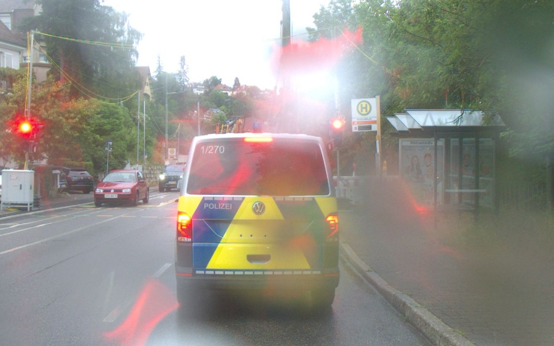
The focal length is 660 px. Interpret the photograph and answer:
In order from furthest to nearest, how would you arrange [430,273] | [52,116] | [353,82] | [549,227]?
[353,82] → [52,116] → [549,227] → [430,273]

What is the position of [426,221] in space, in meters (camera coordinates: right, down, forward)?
(3.96, 1.22, 17.74)

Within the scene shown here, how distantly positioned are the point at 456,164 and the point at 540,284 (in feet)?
35.5

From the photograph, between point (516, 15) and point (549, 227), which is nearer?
point (549, 227)

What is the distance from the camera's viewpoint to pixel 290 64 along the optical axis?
5834 cm

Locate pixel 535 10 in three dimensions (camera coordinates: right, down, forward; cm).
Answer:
(487, -293, 1272)

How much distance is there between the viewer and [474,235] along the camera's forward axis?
1269 centimetres

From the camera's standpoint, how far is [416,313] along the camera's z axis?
23.1ft

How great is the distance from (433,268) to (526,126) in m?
14.4

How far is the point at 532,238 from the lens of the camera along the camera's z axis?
1220cm

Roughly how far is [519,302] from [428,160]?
1224 cm

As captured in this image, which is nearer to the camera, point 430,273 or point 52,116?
point 430,273

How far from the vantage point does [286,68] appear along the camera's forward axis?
58.4m

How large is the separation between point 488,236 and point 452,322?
6.49m

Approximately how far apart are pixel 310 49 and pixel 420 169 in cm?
3720

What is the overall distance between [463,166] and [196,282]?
12.4m

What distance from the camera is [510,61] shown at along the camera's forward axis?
556 inches

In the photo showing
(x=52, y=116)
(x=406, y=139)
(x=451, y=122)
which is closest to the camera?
(x=451, y=122)

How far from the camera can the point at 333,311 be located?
23.0 ft

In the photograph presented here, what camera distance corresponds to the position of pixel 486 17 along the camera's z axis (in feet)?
46.8

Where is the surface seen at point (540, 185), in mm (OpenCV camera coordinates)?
(9053, 419, 23197)

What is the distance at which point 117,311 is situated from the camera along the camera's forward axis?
23.7ft

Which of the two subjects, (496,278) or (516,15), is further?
(516,15)
